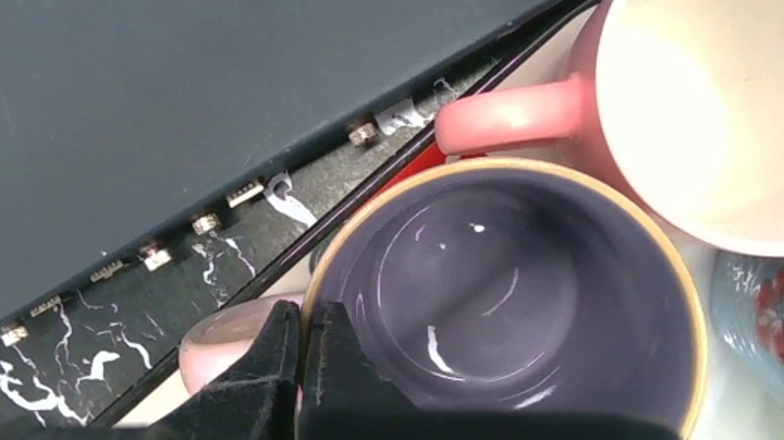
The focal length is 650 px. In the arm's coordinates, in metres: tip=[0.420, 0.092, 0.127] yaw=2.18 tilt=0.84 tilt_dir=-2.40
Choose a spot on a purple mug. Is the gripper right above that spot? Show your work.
Purple mug: pixel (507, 279)
Spot straight below the gripper: (349, 285)
Gap right in the picture: about 0.049 m
Gap up in the picture: about 0.004 m
Picture right, in the arm's axes = (cos(yaw), sin(yaw)) = (cos(2.18), sin(2.18)) = (-0.572, 0.820)
Picture up, in the arm's axes = (-sin(yaw), cos(yaw)) = (-0.820, -0.572)
Move = gap right * picture right + gap up * picture up = 0.049 * (-0.572, 0.820) + 0.004 * (-0.820, -0.572) = (-0.031, 0.038) m
Target = tip + move = (0.420, 0.092) + (-0.031, 0.038) = (0.389, 0.130) m
Distance to move = sqrt((-0.031)^2 + 0.038^2) = 0.049 m
Lined up (within 0.02 m)? 0.049 >= 0.02, so no
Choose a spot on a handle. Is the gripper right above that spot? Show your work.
Handle: pixel (525, 115)
Spot straight below the gripper: (349, 285)
Gap right in the picture: about 0.052 m
Gap up in the picture: about 0.048 m
Picture right, in the arm's axes = (cos(yaw), sin(yaw)) = (cos(2.18), sin(2.18)) = (-0.572, 0.820)
Picture up, in the arm's axes = (-sin(yaw), cos(yaw)) = (-0.820, -0.572)
Move = gap right * picture right + gap up * picture up = 0.052 * (-0.572, 0.820) + 0.048 * (-0.820, -0.572) = (-0.069, 0.015) m
Target = tip + move = (0.420, 0.092) + (-0.069, 0.015) = (0.351, 0.107) m
Distance to move = sqrt((-0.069)^2 + 0.015^2) = 0.071 m
Lined up (within 0.02 m)? 0.071 >= 0.02, so no
